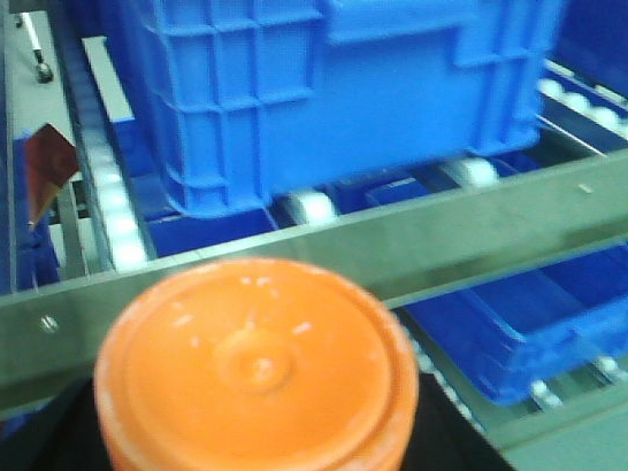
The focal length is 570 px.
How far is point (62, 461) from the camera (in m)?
0.089
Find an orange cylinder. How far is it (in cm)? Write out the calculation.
Pixel: (259, 379)
Edges: (96, 404), (416, 404)
Apparent size = 416 - 96 = 320 px
True size ≈ 4.6 cm
Distance = focal length * true size / apparent size = 570 * 4.6 / 320 = 8.2 cm
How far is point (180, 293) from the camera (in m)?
0.097
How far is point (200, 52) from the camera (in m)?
0.371
